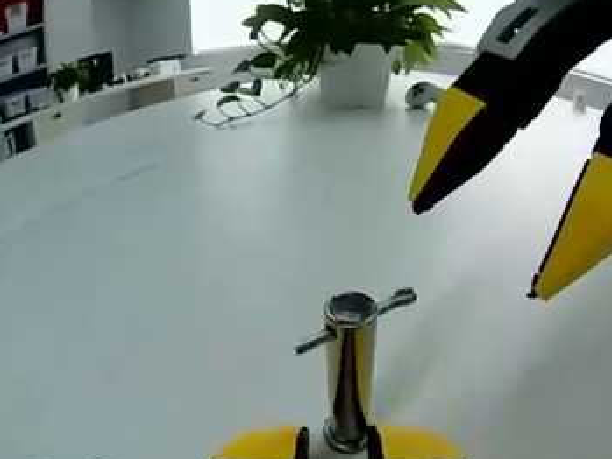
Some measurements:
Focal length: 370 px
### Please report the distance between the lens and the spot at pixel [62, 393]. (in metres) Roughly is fine. Tell me briefly.
I'd say 0.14 metres.

### Please report the distance between the lens and the spot at pixel [595, 60]. (in metres) Roughly is fine. Tell me briefly.
I'd say 1.46 metres.

### Please report the distance between the lens and the spot at pixel [58, 344]. (in metres) Roughly is fine. Tell me briefly.
I'd say 0.16 metres.

### Please report the distance between the lens and the spot at pixel [206, 190]. (in metres) Roughly is fine. Tell me briefly.
I'd say 0.34 metres.

### Please report the distance between the lens and the spot at pixel [295, 328]. (in metres) Roughly is fine. Tell me briefly.
I'd say 0.17 metres.

### Please report the distance between the lens and the spot at pixel [498, 388]. (in metres) Roughly is fine. Tell me briefly.
I'd say 0.13 metres.

### Report the depth value at the spot at pixel [95, 340]. (in metres) Roughly is fine. Tell me briefly.
Its depth is about 0.17 metres.

### How far apart, point to point, are the spot at pixel [206, 190] and the spot at pixel [295, 328], in metres? Roughly is fine. Tell me briefly.
That's roughly 0.21 metres.

